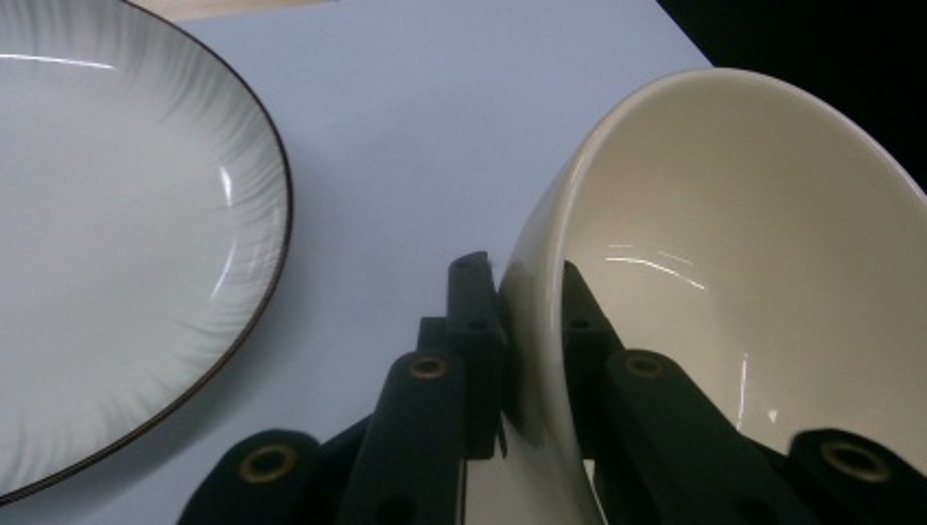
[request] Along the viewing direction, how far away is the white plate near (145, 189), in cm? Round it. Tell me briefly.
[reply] I'd say 18 centimeters.
